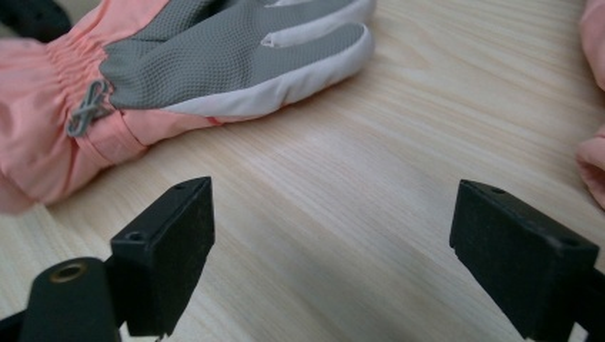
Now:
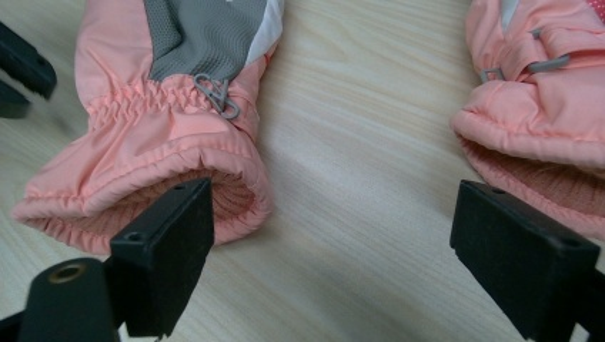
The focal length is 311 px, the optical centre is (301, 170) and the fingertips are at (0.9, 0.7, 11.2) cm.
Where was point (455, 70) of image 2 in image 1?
[564, 83]
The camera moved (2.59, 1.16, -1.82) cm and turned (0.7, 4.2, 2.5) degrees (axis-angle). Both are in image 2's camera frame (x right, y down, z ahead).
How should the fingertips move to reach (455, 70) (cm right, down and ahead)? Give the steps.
Match in image 1: (564, 83)
Lens distortion: small
With the camera's turn undone = (564, 83) rotated by (-0.7, -4.2, -2.5) degrees = (523, 82)
Disparity in x = 523 − 455 = 68 px
Pixels from centre = 523 − 301 = 222 px
Depth = (focal length × move right − pixels from centre × move ahead) / disparity = (311 × 2.59 − 222 × (-1.82)) / 68 = (805.49 − (-404.04)) / 68 = 1209.53 / 68 = 17.8 cm
Right of the camera = (x − centre x) × depth / focal length = (455 − 301) × 17.8 / 311 = 8.8 cm
Down from the camera = (y − centre y) × depth / focal length = (70 − 170) × 17.8 / 311 = -5.7 cm
From the fingertips = (right, down, depth) − fingertips = (8.8, -5.7, 17.8) − (0.9, 0.7, 11.2) = (7.9, -6.4, 6.6) cm
Between the fingers? no
